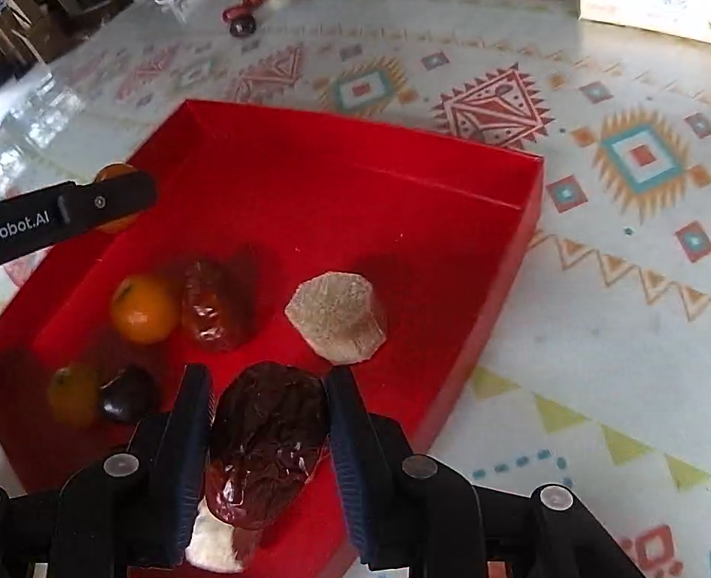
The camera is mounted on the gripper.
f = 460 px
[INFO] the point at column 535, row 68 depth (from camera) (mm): 260
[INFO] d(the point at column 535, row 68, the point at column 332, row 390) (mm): 256
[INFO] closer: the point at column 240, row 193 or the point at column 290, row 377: point at column 290, row 377
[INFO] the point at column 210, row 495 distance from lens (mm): 104
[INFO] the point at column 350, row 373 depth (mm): 114
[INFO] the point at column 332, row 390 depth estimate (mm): 109
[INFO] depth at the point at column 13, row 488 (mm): 188
